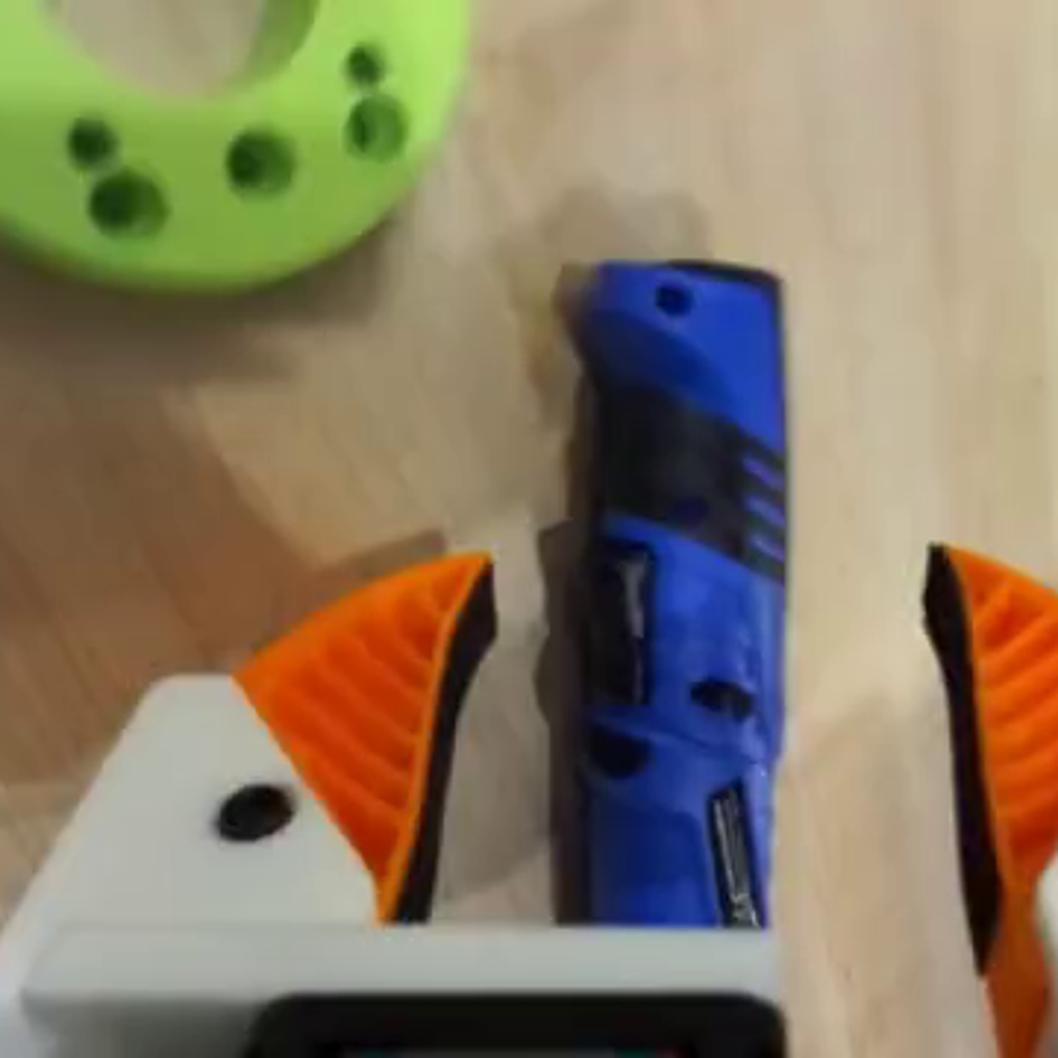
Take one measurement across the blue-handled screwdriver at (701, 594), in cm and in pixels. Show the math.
Physical span ≈ 5.0 cm
Endpoints: (563, 591), (784, 596)
Span in the image = sqrt((784 - 563)^2 + (596 - 591)^2) = 221 px
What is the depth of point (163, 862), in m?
0.125
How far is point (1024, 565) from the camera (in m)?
0.372
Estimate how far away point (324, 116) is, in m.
0.159
